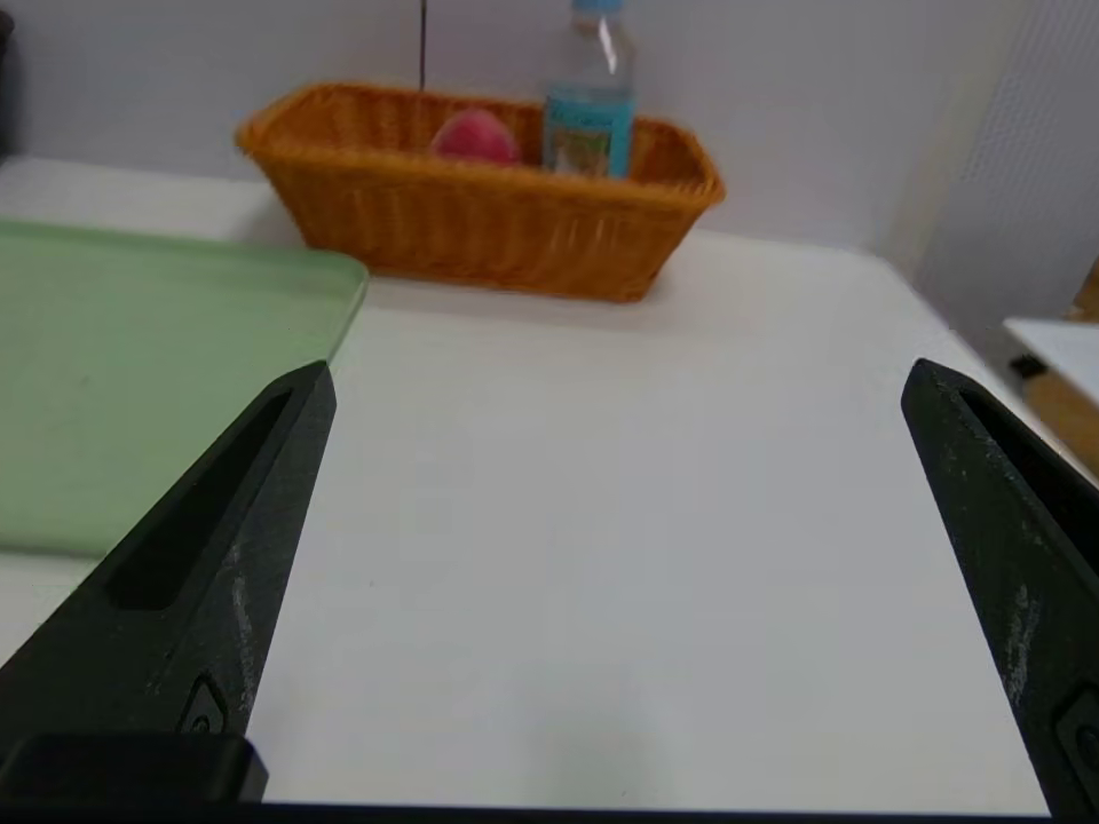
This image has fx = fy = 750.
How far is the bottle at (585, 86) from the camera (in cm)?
54.5
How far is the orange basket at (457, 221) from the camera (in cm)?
43.1
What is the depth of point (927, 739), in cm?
22.5
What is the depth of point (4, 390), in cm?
31.0
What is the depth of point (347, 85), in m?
0.550
